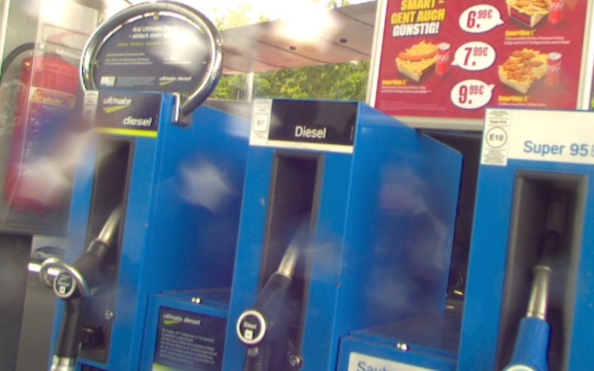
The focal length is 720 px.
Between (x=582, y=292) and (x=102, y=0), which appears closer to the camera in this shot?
(x=102, y=0)

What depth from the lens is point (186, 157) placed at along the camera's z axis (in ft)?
4.63

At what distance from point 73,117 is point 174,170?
0.34 meters

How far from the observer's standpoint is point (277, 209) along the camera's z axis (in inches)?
66.3

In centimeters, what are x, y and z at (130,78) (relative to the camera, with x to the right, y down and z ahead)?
(-30, -19, 128)

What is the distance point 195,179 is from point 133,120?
17cm

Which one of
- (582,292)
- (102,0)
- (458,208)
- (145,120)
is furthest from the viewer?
(582,292)

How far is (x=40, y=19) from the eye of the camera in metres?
1.91

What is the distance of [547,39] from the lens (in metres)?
1.31

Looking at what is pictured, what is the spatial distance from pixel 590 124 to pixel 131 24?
0.92 metres

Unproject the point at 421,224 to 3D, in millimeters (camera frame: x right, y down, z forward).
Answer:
(232, 71, 1364)

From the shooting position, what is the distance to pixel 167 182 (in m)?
1.35

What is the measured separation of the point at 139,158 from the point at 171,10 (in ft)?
0.96

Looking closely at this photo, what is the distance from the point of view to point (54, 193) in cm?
179

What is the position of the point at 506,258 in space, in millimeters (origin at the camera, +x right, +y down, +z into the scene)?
(590, 201, 2072)

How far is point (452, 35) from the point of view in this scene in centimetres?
131

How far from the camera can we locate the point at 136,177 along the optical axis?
4.76ft

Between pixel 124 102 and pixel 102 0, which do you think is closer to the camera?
pixel 124 102

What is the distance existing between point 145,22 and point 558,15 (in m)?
0.74

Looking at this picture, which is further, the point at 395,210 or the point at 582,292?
the point at 582,292

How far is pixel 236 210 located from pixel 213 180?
82 millimetres

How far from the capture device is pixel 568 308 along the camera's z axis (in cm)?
227

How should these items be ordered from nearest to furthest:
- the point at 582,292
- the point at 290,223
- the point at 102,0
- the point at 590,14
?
the point at 590,14
the point at 290,223
the point at 102,0
the point at 582,292
